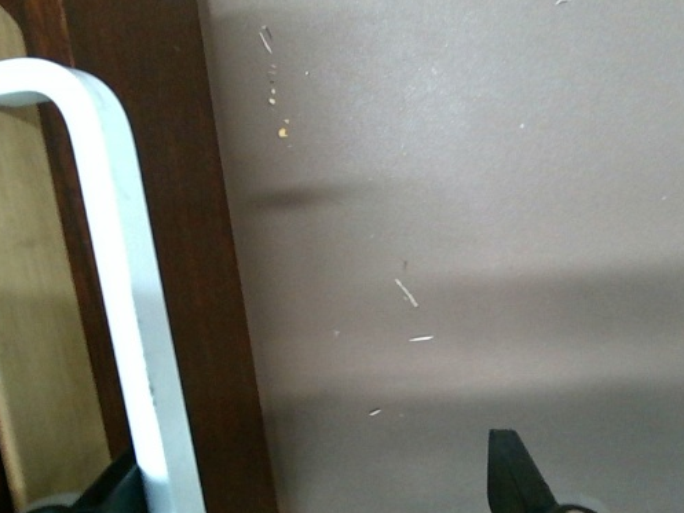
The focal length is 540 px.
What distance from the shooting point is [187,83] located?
0.244 meters

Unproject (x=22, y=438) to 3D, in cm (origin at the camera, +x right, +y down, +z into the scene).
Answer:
(-7.7, 4.4, 13.3)

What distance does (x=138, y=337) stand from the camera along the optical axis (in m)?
0.126

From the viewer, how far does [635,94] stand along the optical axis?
221 mm

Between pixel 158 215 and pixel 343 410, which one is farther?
pixel 343 410

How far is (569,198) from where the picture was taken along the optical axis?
0.235 meters

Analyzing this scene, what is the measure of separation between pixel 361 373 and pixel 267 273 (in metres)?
0.071

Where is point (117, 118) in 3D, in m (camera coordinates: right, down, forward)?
(-0.053, -0.033, 0.128)

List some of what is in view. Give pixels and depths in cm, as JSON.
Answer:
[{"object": "handle", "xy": [128, 317], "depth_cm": 12.6}]

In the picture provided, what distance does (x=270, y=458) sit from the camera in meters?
0.295

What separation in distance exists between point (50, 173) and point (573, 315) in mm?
216

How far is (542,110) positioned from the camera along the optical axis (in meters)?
0.232

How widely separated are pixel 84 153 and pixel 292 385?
191 millimetres

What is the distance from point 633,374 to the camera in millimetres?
240

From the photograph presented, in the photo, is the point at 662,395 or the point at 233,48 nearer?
the point at 662,395

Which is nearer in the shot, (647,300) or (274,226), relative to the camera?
(647,300)

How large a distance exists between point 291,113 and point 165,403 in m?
0.170

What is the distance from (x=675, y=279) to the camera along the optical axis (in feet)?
0.750
